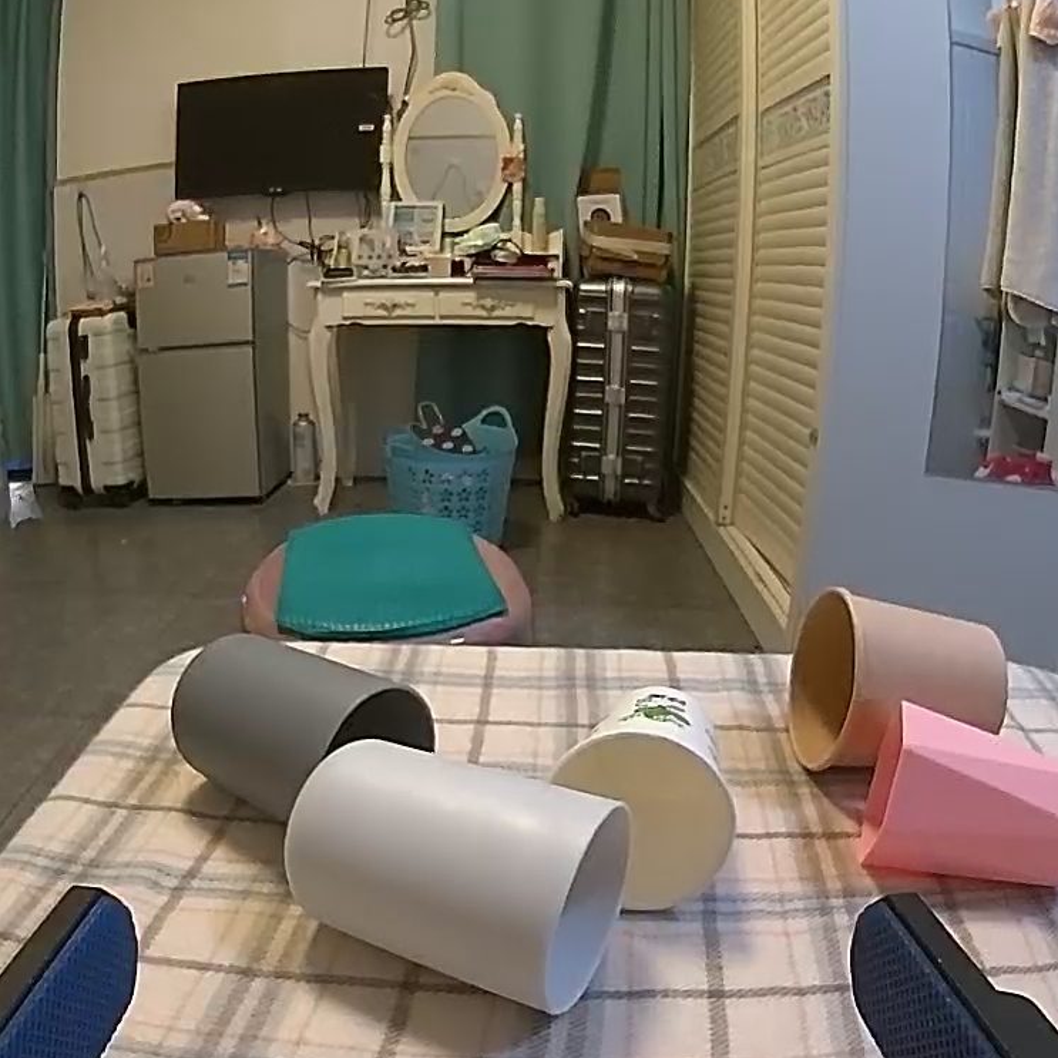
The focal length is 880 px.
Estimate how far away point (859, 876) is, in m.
0.331
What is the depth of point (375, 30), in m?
2.380
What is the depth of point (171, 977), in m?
0.280
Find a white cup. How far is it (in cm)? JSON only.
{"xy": [460, 875], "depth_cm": 25.5}
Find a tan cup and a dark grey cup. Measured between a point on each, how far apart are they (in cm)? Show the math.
Tan cup: pixel (894, 675), depth ~ 35.8 cm
Dark grey cup: pixel (296, 725), depth ~ 32.8 cm
Difference in the image plane ~ 25.2 cm
Depth difference = 35.8 - 32.8 = 3.0 cm
Distance = sqrt(difference in the image plane**2 + depth difference**2) = sqrt(25.2**2 + 3.0**2) = 25.4 cm
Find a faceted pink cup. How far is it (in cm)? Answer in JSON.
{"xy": [980, 800], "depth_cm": 29.9}
